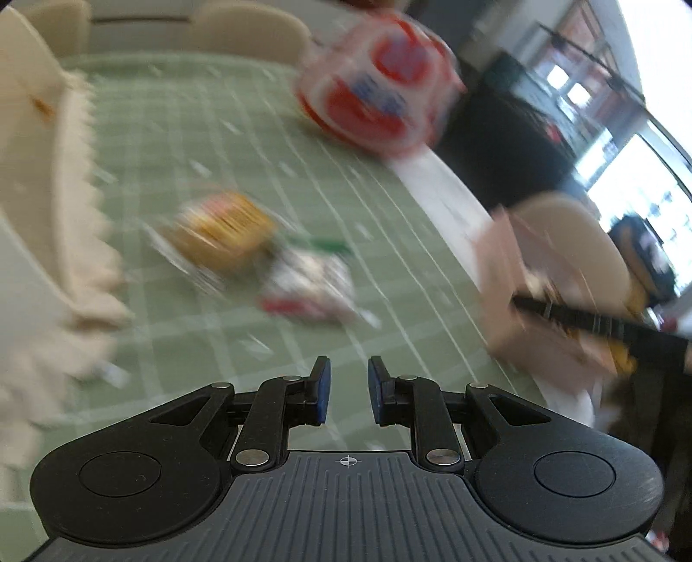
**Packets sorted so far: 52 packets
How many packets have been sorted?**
52 packets have been sorted so far.

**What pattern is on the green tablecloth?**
It has a grid of pale lines with small light marks scattered over it.

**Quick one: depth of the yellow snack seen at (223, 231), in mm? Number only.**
213

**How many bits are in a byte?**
Eight bits

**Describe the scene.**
A black gripper is held over a table with a green patterned cloth. On the table are two plastic-wrapped packets, a red and white bag and a pink box. Beige chairs stand around it, and there is a bright window at the upper right.

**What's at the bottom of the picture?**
A black two-jaw gripper

